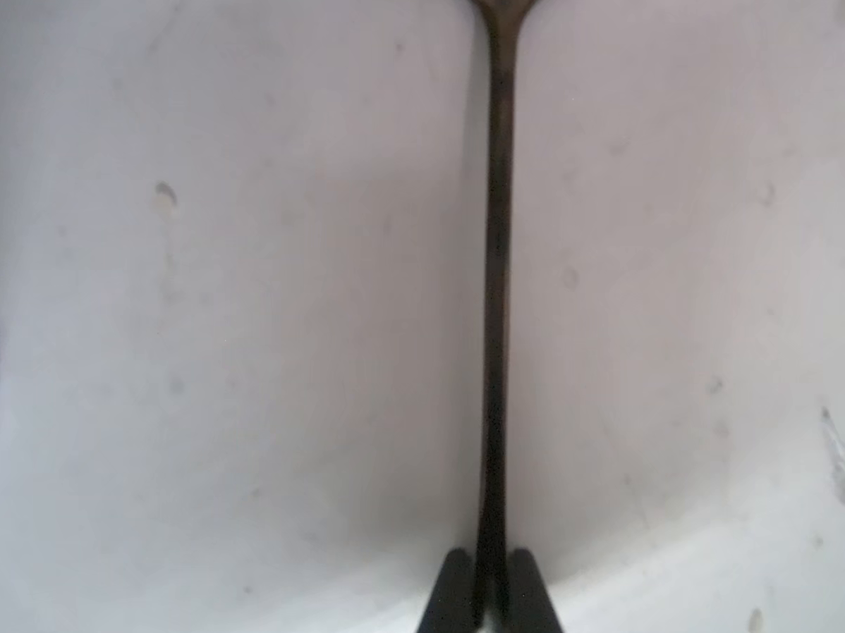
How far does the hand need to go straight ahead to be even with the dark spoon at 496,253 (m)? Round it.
Approximately 0.02 m.
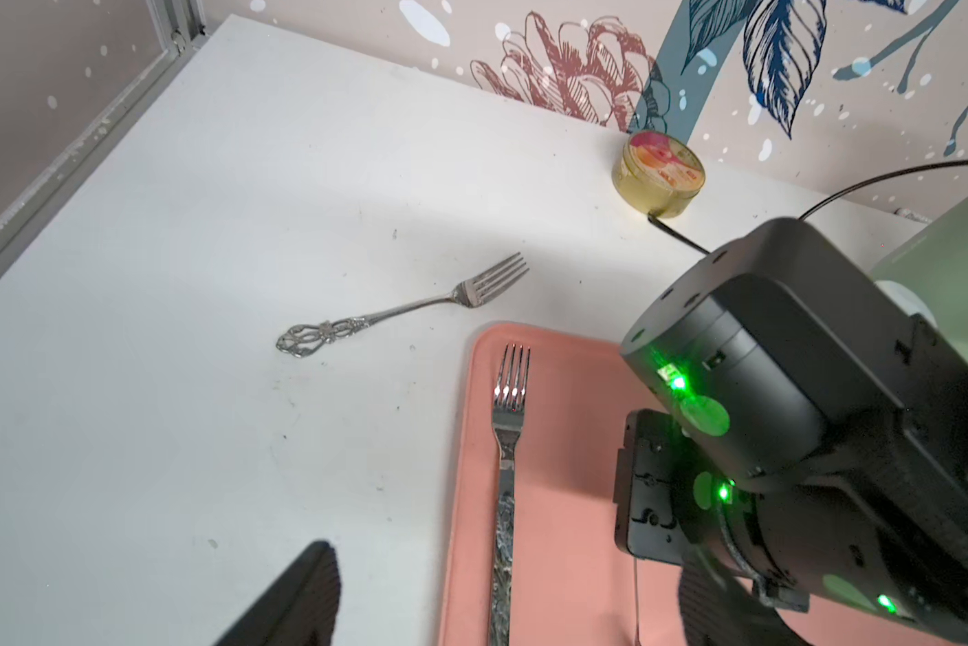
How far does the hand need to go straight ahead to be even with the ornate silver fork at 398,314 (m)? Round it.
Approximately 0.27 m.
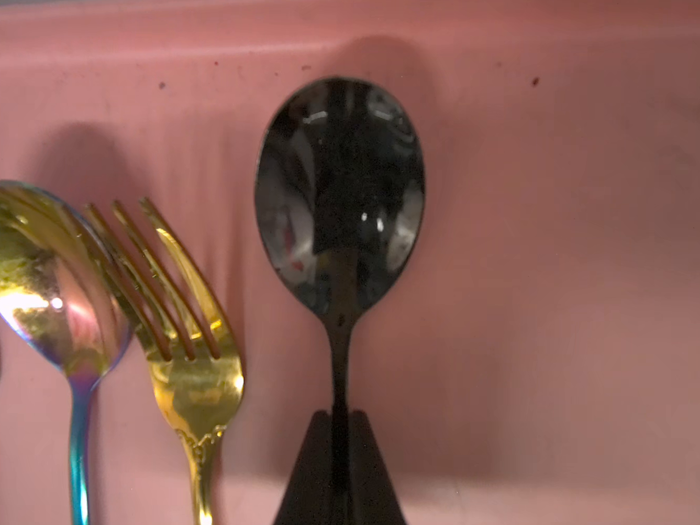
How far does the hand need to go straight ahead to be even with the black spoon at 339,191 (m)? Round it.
Approximately 0.01 m.
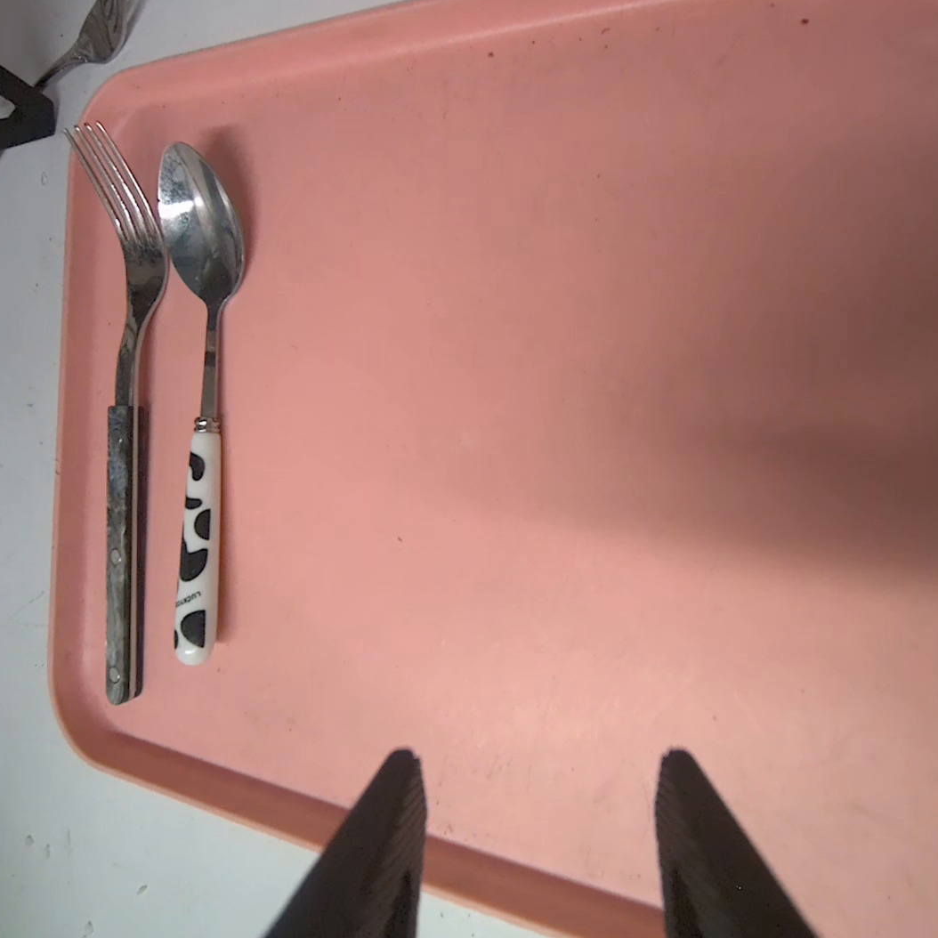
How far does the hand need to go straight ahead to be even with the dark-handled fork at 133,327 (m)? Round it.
Approximately 0.18 m.
